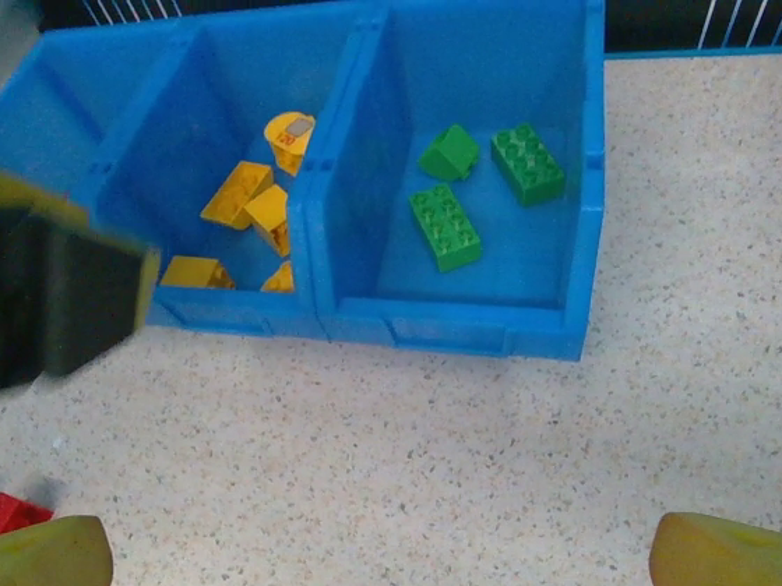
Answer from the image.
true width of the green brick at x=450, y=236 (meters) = 0.032
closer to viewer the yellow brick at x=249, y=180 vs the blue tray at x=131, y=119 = blue tray
